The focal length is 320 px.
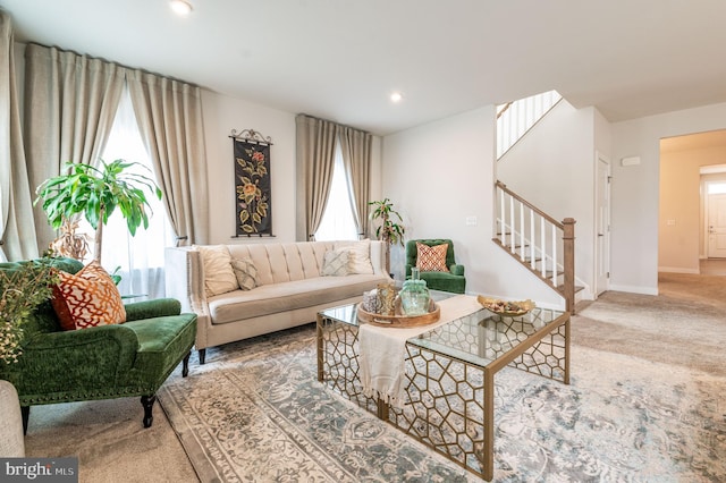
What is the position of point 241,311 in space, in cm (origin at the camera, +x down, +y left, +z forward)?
(56, 98, 259)

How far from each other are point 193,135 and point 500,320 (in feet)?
11.8

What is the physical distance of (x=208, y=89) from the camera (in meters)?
3.72

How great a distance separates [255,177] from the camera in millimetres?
4199

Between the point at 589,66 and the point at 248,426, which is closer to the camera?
the point at 248,426

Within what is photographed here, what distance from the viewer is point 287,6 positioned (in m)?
2.31

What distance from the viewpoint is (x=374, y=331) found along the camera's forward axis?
5.61 ft

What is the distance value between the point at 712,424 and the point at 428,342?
154 centimetres

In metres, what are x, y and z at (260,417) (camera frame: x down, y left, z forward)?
(0.96, 0.56, 1.74)

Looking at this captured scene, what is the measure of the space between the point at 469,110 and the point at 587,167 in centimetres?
177

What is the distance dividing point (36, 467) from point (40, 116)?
2894 mm

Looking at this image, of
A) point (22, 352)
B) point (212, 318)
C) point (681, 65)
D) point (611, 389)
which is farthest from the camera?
point (681, 65)

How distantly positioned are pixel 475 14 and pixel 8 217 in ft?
12.8

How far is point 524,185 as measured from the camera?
4.98m

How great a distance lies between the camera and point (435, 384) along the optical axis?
2.06 metres

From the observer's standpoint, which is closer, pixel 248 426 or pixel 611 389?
pixel 248 426

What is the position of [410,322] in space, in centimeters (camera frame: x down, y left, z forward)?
(45, -26, 178)

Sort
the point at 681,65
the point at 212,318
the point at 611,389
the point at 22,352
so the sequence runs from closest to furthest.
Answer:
the point at 22,352 → the point at 611,389 → the point at 212,318 → the point at 681,65

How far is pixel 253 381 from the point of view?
2.15 meters

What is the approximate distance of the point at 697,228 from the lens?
6305 mm

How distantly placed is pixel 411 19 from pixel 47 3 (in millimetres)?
2642

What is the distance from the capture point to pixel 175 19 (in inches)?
96.9

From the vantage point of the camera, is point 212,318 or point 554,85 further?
point 554,85
